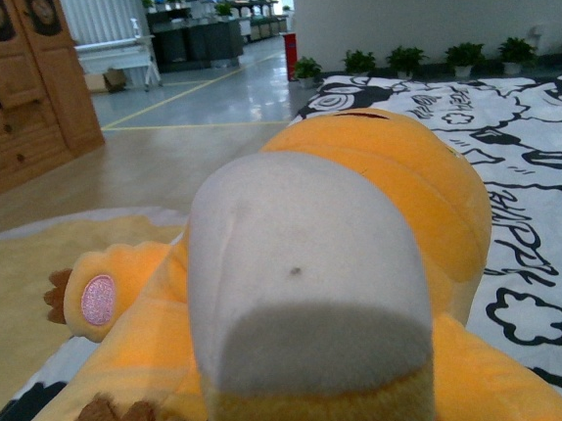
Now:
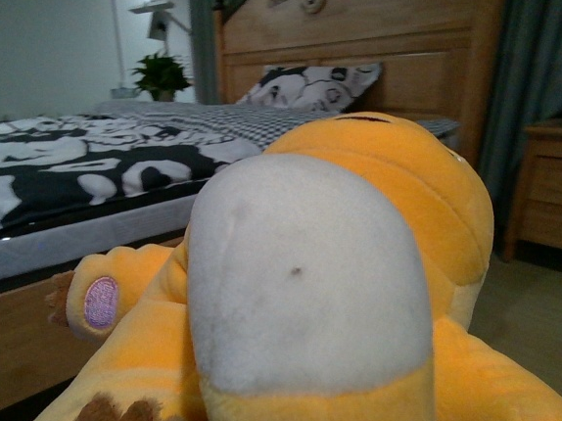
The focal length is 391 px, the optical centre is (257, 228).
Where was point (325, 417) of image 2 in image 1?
moved
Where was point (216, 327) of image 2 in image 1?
moved
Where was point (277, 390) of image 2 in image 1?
moved
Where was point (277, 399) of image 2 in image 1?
moved
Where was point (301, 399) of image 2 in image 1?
moved
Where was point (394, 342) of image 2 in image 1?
moved
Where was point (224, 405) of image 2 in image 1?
moved
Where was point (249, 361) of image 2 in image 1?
moved
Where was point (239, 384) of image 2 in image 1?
moved
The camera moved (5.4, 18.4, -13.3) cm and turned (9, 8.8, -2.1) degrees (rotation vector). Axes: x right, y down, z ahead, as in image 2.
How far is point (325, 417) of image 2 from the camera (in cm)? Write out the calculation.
In image 1: it moved, so can't triangulate
Depth ≈ 7.0 cm
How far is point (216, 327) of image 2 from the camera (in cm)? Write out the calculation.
In image 1: it moved, so can't triangulate
Depth ≈ 7.5 cm
